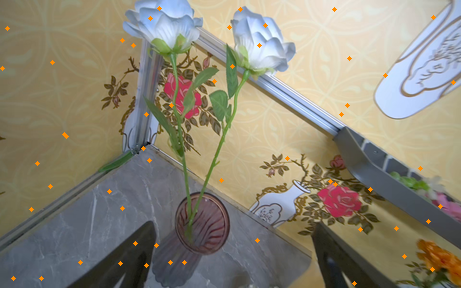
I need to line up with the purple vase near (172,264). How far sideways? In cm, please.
left: 11.9 centimeters
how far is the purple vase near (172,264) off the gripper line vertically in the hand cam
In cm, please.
down: 26.5 centimeters
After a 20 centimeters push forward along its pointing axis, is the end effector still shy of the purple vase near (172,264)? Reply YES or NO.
NO
